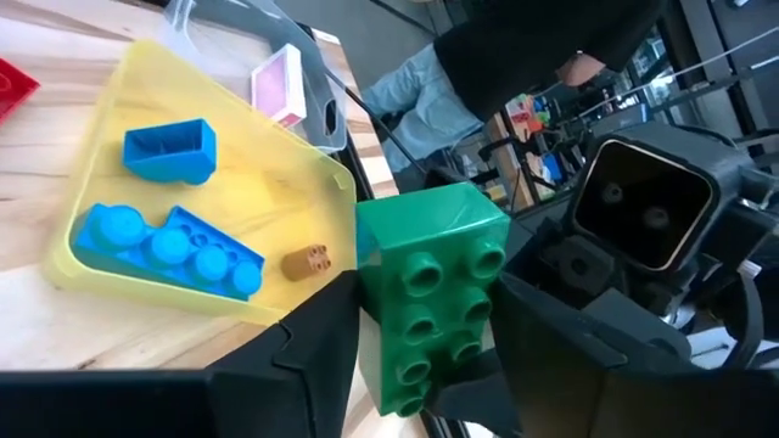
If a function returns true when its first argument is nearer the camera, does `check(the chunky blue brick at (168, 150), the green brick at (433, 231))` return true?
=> No
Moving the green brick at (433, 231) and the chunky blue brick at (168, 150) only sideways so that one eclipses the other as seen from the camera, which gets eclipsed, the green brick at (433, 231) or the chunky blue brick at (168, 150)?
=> The chunky blue brick
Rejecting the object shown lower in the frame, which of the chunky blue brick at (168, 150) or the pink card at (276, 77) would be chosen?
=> The pink card
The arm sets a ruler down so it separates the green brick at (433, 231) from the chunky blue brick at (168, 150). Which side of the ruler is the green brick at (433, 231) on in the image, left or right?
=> Right
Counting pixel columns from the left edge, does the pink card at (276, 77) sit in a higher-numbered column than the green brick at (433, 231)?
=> No
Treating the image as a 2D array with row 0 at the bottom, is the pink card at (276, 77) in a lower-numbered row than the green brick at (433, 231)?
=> No
